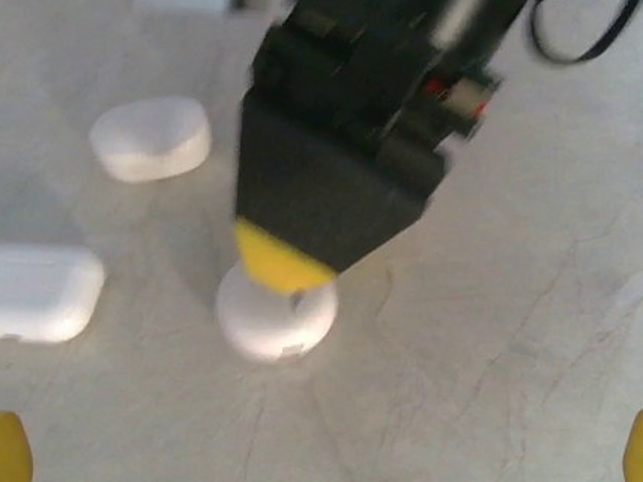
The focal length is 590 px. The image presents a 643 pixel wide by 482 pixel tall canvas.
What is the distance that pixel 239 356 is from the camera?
247mm

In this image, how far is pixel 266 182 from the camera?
169 millimetres

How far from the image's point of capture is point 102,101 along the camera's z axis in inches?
13.69

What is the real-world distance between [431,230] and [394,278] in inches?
1.30

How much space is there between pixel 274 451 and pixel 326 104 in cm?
13.2

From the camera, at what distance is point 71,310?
0.24 metres

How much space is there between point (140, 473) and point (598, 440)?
170 millimetres

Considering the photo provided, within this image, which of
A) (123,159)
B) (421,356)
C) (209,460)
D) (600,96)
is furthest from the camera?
(600,96)

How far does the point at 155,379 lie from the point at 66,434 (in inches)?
1.51

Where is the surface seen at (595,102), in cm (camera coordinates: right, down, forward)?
(15.5, -7.8, 33.0)

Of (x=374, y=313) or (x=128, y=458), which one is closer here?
(x=128, y=458)

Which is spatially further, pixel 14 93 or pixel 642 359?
pixel 14 93

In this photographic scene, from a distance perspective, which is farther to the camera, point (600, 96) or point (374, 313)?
point (600, 96)

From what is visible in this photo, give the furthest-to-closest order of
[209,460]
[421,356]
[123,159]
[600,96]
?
1. [600,96]
2. [123,159]
3. [421,356]
4. [209,460]

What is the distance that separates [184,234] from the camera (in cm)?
28.5

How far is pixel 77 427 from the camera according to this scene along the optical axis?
232mm

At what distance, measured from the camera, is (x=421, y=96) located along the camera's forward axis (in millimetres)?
172

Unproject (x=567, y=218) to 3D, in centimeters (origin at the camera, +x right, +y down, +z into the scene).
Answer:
(11.8, -1.1, 28.2)

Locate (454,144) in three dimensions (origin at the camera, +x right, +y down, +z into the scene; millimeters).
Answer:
(71, -52, 315)

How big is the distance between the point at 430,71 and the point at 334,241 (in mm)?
55

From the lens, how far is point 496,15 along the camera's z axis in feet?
0.57

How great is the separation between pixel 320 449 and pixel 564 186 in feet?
0.58

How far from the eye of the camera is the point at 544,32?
1.217ft
